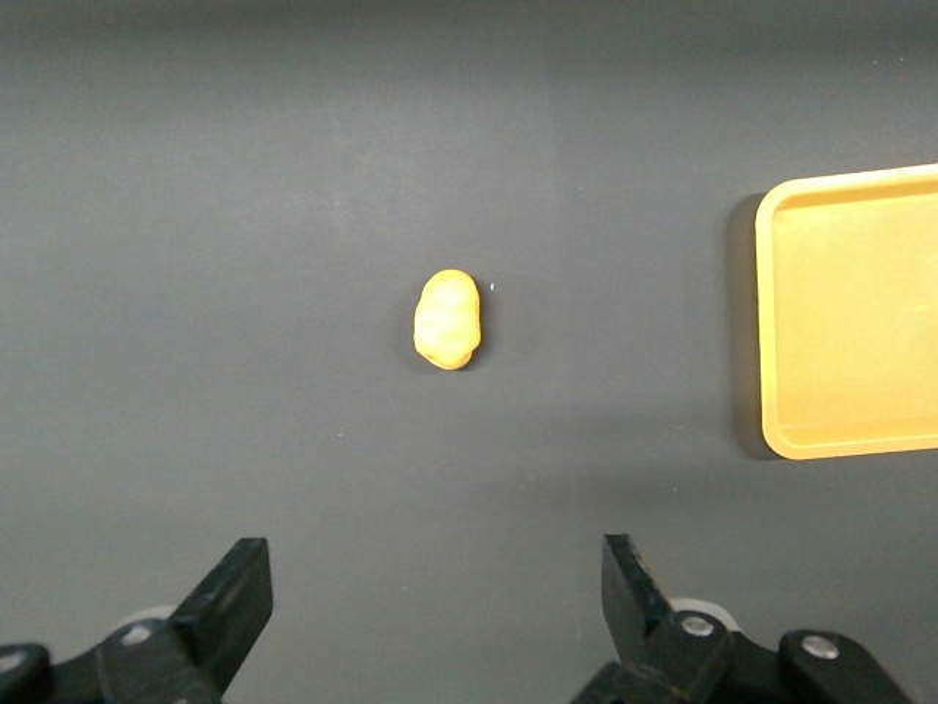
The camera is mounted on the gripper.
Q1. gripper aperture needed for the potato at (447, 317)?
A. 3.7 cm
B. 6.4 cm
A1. B

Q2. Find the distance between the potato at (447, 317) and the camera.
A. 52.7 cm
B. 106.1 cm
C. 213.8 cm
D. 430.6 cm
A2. A

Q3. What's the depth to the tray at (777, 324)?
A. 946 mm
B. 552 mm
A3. B

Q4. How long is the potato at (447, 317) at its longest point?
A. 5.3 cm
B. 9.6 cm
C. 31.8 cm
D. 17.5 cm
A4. B

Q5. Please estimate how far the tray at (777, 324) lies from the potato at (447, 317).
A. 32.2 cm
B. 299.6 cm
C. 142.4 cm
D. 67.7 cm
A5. A

